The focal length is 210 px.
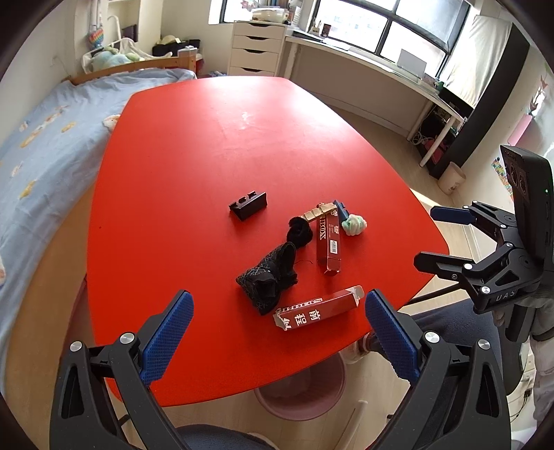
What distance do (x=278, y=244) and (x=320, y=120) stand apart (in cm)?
34.4

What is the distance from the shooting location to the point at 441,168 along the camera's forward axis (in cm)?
132.6

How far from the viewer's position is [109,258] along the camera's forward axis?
0.179 metres

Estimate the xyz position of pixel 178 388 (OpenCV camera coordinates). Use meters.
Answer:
(-0.087, 0.132, 0.132)

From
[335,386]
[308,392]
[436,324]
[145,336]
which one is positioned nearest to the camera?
[145,336]

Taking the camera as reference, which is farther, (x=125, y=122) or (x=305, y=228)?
(x=125, y=122)

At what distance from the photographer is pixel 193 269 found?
19.8cm

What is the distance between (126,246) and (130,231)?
0.067 ft

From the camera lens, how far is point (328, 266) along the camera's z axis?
8.38 inches

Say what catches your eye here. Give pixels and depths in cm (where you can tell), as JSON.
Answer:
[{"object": "red table", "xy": [208, 156], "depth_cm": 29.3}, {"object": "small black wad", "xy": [300, 230], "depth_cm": 22.6}, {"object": "green-white wad", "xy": [354, 224], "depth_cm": 24.5}, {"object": "pink bin", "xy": [301, 395], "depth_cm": 46.9}, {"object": "bed", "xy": [45, 138]}, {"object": "torn red carton", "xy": [319, 312], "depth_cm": 18.4}]

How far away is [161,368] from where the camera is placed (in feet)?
0.218

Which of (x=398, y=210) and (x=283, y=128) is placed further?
(x=283, y=128)

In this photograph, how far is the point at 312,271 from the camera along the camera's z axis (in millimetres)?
222

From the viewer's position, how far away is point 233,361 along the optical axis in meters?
0.158

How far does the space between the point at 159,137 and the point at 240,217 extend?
0.771ft

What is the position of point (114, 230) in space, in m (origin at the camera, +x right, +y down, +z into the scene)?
(-0.197, -0.005, 0.198)

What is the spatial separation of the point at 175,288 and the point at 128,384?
15.1 centimetres

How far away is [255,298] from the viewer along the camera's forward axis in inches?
6.85
